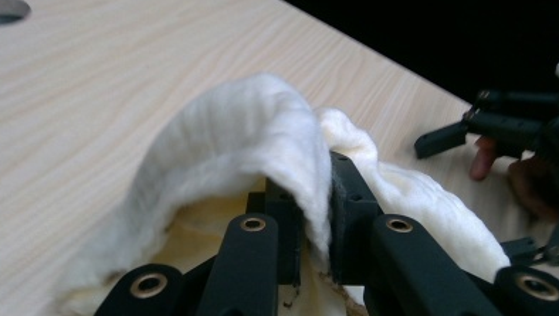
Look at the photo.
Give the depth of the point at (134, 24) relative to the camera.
282 millimetres
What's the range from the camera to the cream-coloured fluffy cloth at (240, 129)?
104 millimetres
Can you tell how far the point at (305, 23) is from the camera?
360 millimetres
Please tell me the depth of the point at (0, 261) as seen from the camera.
147 millimetres
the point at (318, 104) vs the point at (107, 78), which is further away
the point at (318, 104)
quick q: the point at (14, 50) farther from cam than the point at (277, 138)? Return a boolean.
true
